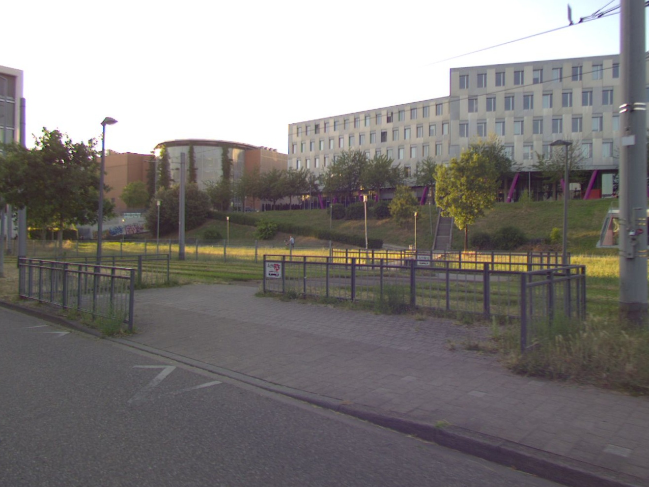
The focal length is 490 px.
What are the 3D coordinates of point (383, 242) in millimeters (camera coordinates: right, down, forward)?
(7865, -140, 64235)

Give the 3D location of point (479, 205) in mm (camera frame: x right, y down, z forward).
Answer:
(12968, -3073, 40129)

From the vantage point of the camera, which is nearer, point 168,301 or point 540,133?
point 168,301

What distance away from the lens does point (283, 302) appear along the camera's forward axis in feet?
35.1

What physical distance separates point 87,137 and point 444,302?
12529 mm

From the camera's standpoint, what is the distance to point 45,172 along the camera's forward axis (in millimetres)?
15964

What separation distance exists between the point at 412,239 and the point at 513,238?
1420cm

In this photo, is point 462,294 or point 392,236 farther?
point 392,236

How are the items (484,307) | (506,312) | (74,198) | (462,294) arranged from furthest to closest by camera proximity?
(74,198), (462,294), (484,307), (506,312)

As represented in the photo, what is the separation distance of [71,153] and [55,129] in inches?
33.4

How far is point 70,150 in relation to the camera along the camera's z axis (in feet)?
53.2

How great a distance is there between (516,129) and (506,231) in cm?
2744

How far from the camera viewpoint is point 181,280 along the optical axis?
15907mm

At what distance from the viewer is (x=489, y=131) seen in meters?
73.4

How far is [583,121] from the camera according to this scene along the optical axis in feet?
227

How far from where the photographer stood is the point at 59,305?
32.8ft

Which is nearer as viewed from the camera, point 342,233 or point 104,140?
point 104,140

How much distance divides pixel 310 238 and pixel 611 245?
38.9 metres

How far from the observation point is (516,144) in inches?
2842

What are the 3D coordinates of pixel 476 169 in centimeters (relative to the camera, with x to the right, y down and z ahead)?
(1301, -615, 4113)

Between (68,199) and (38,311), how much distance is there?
6615 millimetres

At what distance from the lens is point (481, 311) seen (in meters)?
8.63

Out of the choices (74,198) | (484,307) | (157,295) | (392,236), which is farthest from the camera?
(392,236)
